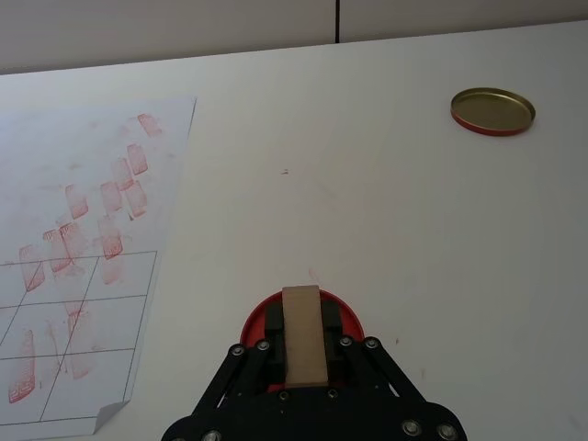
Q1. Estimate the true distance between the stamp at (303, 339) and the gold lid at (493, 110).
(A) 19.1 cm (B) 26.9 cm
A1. B

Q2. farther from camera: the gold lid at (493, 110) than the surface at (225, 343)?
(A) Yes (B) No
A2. A

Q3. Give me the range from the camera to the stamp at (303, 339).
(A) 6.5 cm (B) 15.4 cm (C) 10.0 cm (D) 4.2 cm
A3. B

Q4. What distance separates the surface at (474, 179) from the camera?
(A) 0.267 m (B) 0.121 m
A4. A

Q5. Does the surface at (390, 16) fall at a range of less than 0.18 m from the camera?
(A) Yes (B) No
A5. B

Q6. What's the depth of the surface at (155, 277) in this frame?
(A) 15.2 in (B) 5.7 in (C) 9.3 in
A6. C

